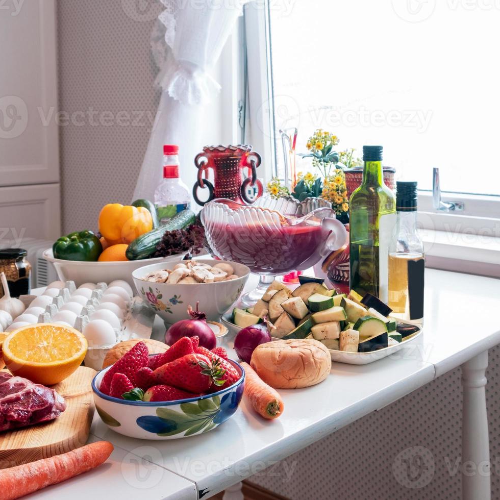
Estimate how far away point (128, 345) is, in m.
0.804
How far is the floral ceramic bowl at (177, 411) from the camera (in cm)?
63.9
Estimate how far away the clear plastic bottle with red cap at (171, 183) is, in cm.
150.2
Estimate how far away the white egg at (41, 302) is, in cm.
100.1
